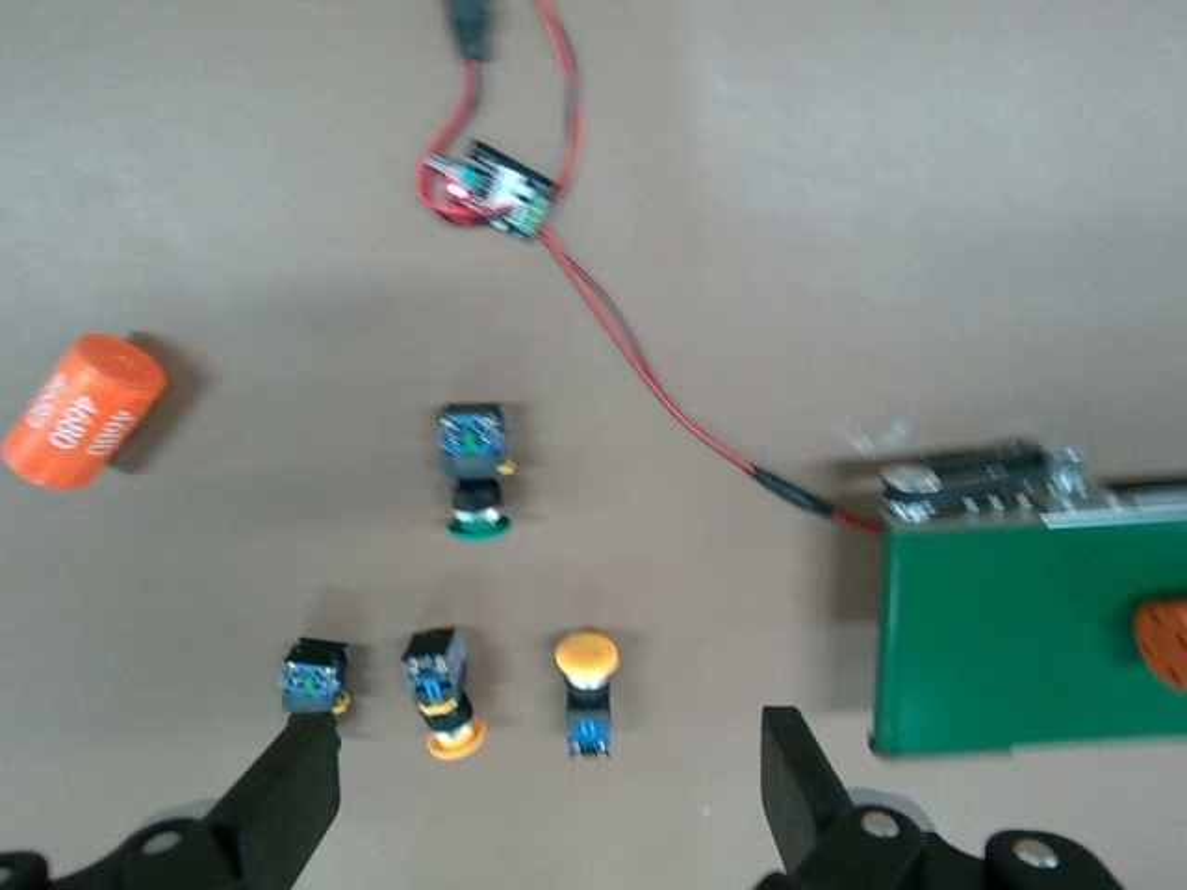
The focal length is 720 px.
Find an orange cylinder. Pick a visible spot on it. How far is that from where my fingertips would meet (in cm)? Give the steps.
Where the fingertips would meet: at (554, 724), depth ≈ 16.4 cm
Orange cylinder: at (104, 384), depth ≈ 37.8 cm
Forward = object depth - fingertip depth = 37.8 - 16.4 = 21.4 cm
Right of the fingertips ≈ -25.2 cm
Down from the fingertips ≈ -9.9 cm
Total distance = √(forward² + right² + down²) = √(21.4² + (-25.2)² + (-9.9)²) = 34.5 cm
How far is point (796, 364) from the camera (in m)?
0.423
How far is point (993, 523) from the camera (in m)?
0.382
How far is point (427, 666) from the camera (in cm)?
44.9
